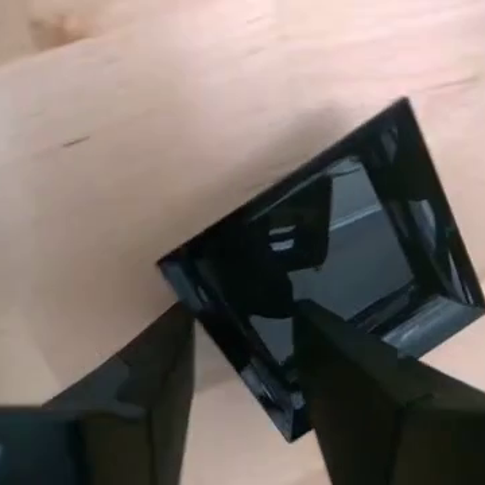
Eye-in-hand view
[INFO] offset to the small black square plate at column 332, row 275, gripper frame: Right: 1.9 cm, up: 1.4 cm, back: 0.3 cm
